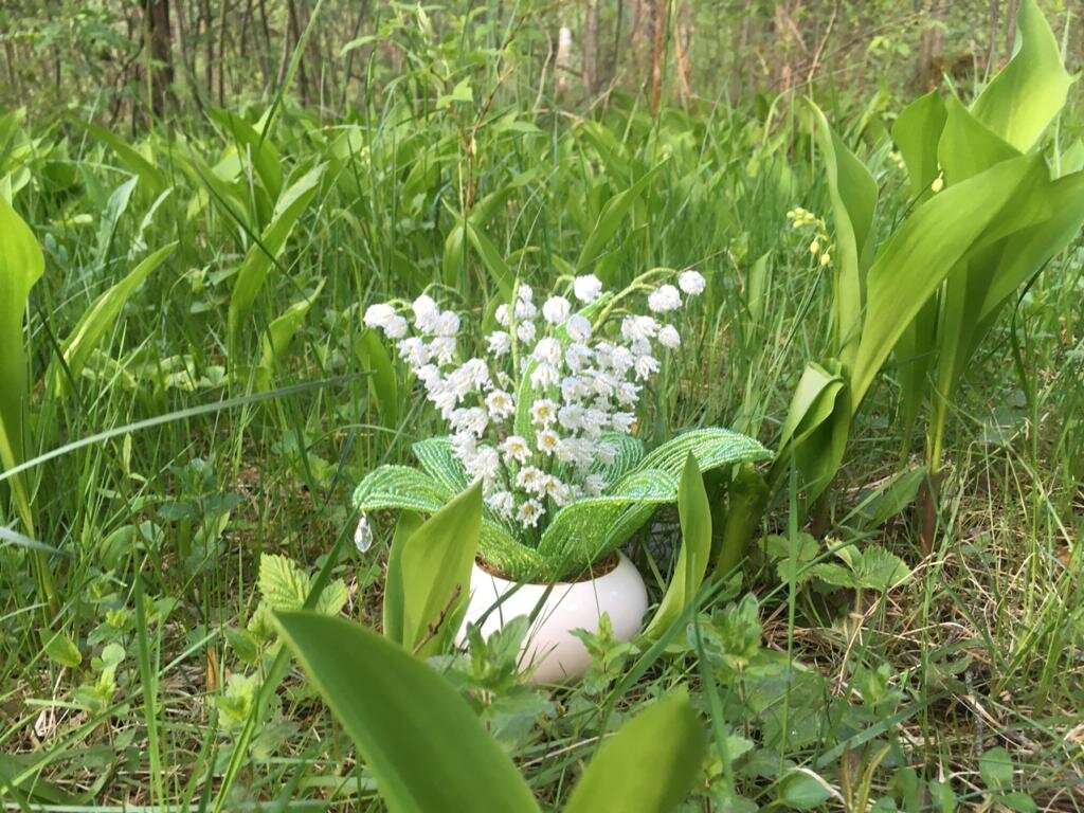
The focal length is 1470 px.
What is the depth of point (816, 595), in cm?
84.6
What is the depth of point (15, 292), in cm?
79.0
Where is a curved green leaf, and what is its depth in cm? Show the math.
Pixel: (847, 233)
Endpoints: (814, 105), (849, 365)
Size in pixels = √((849 − 814)² + (365 − 105)²) = 262 px
Physical size ≈ 14.7 cm
Depth = focal length × physical size ÷ size in pixels = 1470 × 14.7 ÷ 262 = 82.5 cm
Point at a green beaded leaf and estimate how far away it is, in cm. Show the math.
Pixel: (635, 498)
Endpoints: (544, 558), (737, 433)
Size in pixels = √((737 − 544)² + (558 − 433)²) = 230 px
Physical size ≈ 11.9 cm
Depth = focal length × physical size ÷ size in pixels = 1470 × 11.9 ÷ 230 = 76.1 cm
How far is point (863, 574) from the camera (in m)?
0.77
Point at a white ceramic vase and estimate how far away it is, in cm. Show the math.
Pixel: (559, 616)
Endpoints: (464, 622), (646, 610)
Size in pixels = √((646 − 464)² + (622 − 610)²) = 182 px
Physical size ≈ 9.3 cm
Depth = focal length × physical size ÷ size in pixels = 1470 × 9.3 ÷ 182 = 75.1 cm
